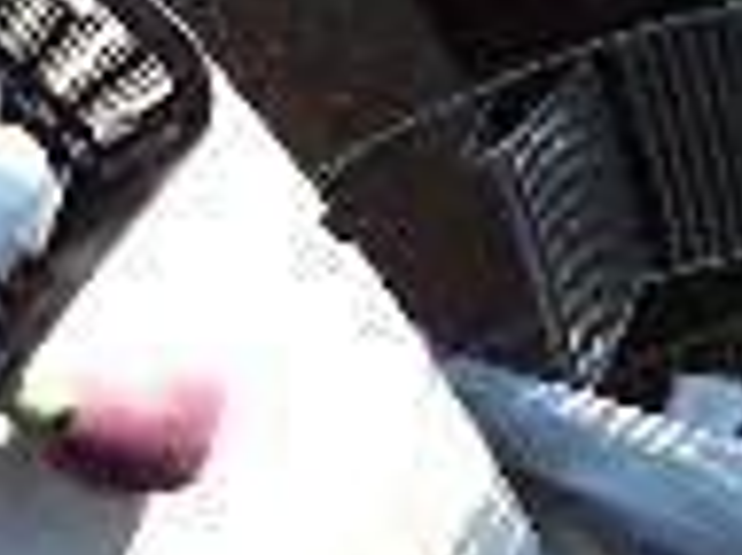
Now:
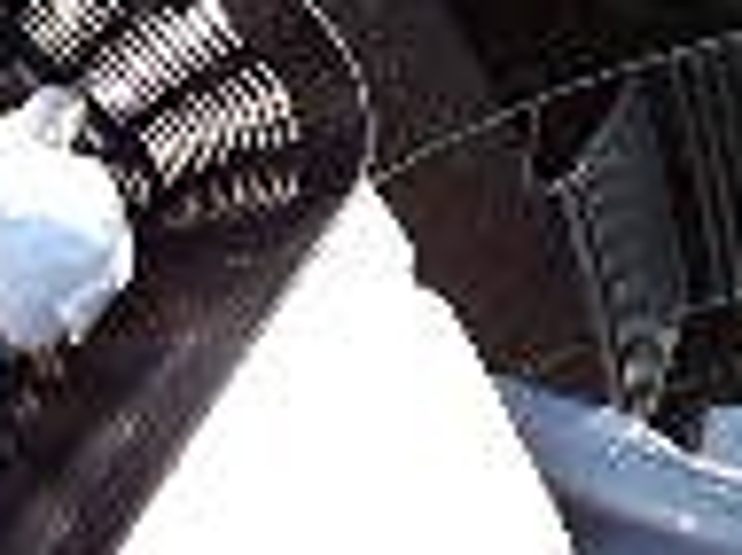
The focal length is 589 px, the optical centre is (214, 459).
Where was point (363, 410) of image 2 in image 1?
[276, 332]
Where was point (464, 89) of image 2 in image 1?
[431, 77]
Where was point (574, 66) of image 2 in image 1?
[524, 53]
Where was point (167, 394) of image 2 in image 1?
[73, 275]
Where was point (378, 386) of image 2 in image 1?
[291, 314]
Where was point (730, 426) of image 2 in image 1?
[693, 392]
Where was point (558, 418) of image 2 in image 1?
[504, 390]
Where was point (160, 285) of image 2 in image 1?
[87, 217]
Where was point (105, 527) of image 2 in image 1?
[26, 354]
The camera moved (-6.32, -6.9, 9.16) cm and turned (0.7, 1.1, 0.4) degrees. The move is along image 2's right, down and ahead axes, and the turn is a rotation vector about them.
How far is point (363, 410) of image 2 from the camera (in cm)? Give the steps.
Match in image 1: (276, 332)
Lens distortion: small
Without the rotation = (276, 332) rotated by (-0.7, -1.1, -0.4) degrees = (264, 339)
Shift in x = 264 - 363 = -99 px
Pixels from centre = 264 - 214 = 50 px
Depth = (focal length · move right - pixels from centre · move ahead) / shift = (589 · (-6.32) - 50 · 9.16) / (-99) = (-3722.48 - 458) / (-99) = -4180.48 / (-99) = 42.2 cm
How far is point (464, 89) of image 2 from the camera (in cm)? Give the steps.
Match in image 1: (431, 77)
Lens distortion: too large to triangulate
Depth by eye ≈ 106.8 cm
